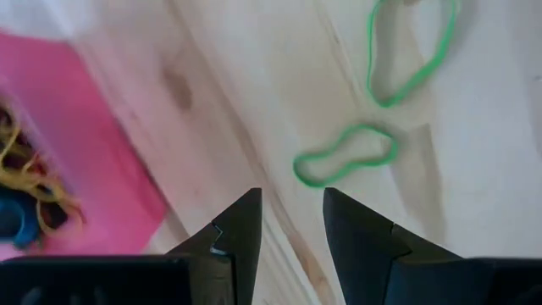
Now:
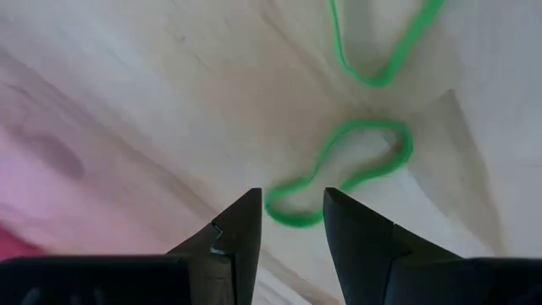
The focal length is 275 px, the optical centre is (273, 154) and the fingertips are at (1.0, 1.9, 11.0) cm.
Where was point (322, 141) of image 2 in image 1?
[341, 131]
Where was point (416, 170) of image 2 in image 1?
[395, 170]
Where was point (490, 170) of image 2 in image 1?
[443, 184]
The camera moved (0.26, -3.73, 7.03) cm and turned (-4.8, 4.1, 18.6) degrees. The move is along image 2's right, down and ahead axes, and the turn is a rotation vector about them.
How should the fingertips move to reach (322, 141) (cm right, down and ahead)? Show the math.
Same point in image 1: (341, 131)
Lens distortion: small
With the camera's turn undone = (341, 131) rotated by (4.8, -4.1, -18.6) degrees = (307, 91)
Disparity in y = 91 - 141 = -50 px
Pixels from centre = 91 - 154 = -63 px
Depth = (focal length · move down - pixels from centre · move ahead) / disparity = (275 · (-3.73) - (-63) · 7.03) / (-50) = (-1025.75 - (-442.89)) / (-50) = -582.86 / (-50) = 11.7 cm
Right of the camera = (x - centre x) · depth / focal length = (322 - 273) · 11.7 / 275 = 2.1 cm
Down from the camera = (y - centre y) · depth / focal length = (141 - 154) · 11.7 / 275 = -0.6 cm
From the fingertips = (right, down, depth) - fingertips = (2.1, -0.6, 11.7) - (1.0, 1.9, 11.0) = (1.1, -2.5, 0.7) cm
Between the fingers? no
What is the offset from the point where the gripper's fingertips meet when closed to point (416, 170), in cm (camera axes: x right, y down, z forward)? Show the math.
Same point in image 1: (395, 170)
Lens distortion: small
With the camera's turn undone = (395, 170) rotated by (4.8, -4.1, -18.6) degrees = (368, 112)
Disparity in y = 112 - 170 = -58 px
Pixels from centre = 112 - 154 = -42 px
Depth = (focal length · move down - pixels from centre · move ahead) / disparity = (275 · (-3.73) - (-42) · 7.03) / (-58) = (-1025.75 - (-295.26)) / (-58) = -730.49 / (-58) = 12.6 cm
Right of the camera = (x - centre x) · depth / focal length = (416 - 273) · 12.6 / 275 = 6.6 cm
Down from the camera = (y - centre y) · depth / focal length = (170 - 154) · 12.6 / 275 = 0.7 cm
From the fingertips = (right, down, depth) - fingertips = (6.6, 0.7, 12.6) - (1.0, 1.9, 11.0) = (5.6, -1.2, 1.6) cm
Between the fingers? no
